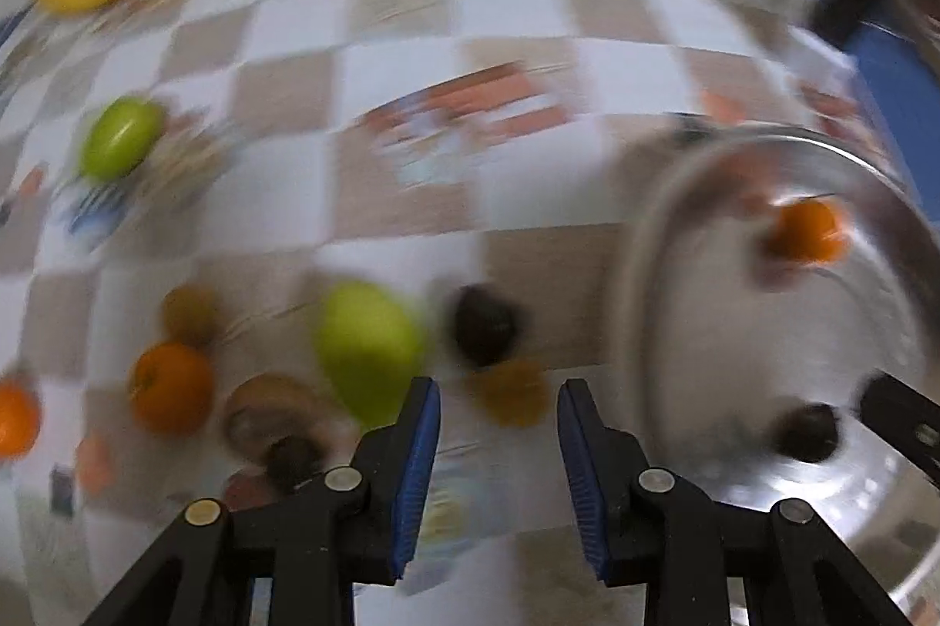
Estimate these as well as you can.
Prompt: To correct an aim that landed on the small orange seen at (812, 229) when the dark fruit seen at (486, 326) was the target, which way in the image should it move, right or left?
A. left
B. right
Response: A

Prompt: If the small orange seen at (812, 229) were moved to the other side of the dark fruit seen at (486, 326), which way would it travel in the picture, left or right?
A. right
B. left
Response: B

